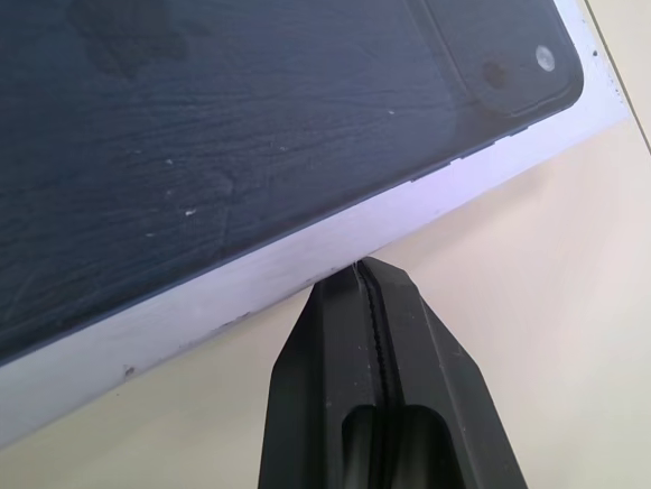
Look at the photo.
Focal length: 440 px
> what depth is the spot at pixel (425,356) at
6.7cm
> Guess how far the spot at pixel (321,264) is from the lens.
8.2cm
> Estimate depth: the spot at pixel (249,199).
8.0cm
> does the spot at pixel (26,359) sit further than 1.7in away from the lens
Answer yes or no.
yes
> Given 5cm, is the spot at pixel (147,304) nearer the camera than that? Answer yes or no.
no
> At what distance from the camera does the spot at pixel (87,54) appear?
7.1cm
